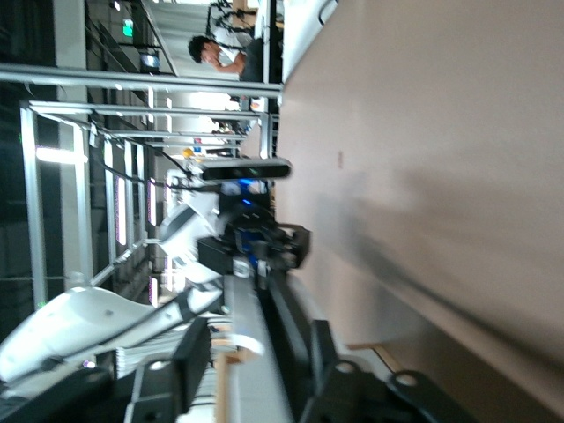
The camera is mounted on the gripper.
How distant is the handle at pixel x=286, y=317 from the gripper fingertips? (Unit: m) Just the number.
0.050

